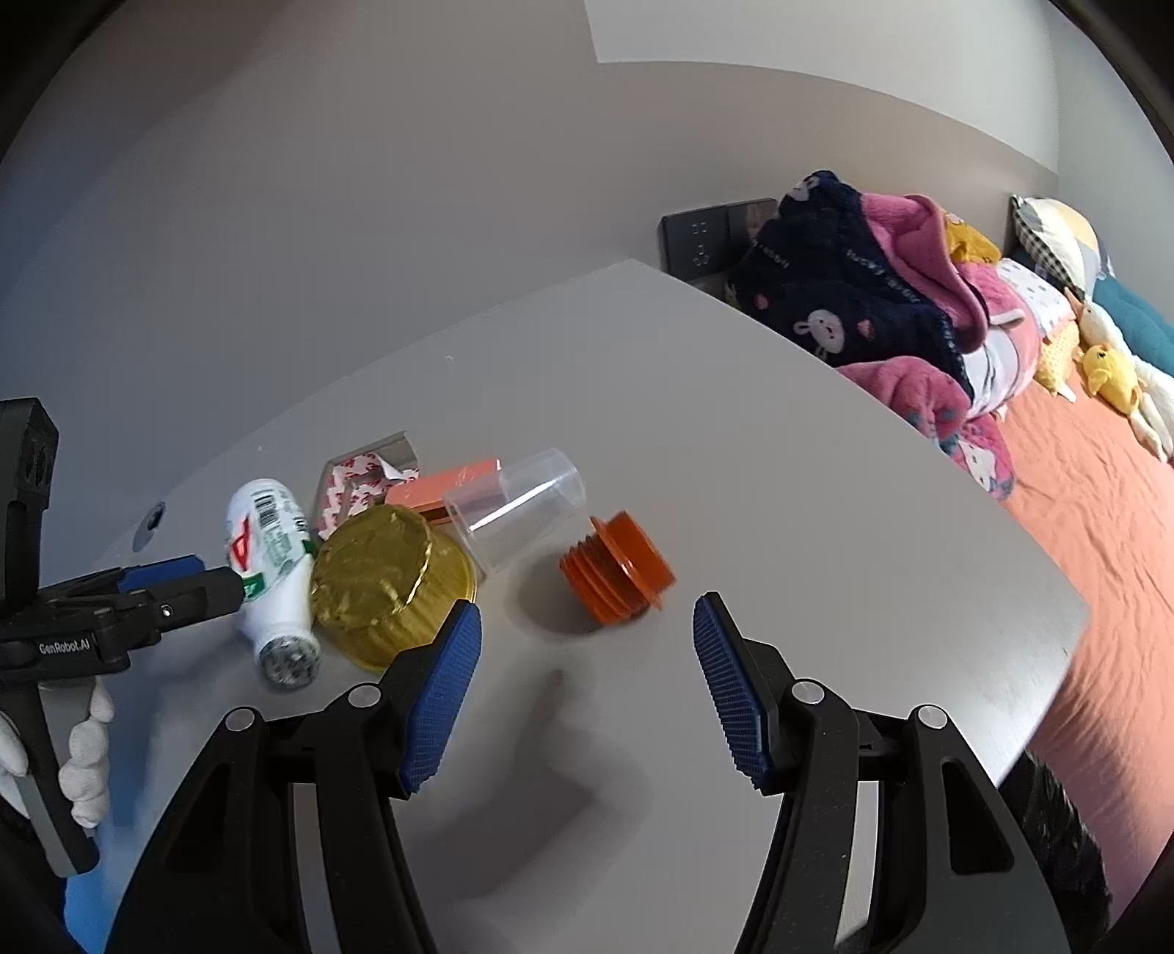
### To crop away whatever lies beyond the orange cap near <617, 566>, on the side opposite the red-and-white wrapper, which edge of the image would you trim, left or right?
right

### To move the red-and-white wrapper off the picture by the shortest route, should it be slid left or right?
left

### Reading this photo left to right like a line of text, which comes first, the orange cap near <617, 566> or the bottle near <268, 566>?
the bottle

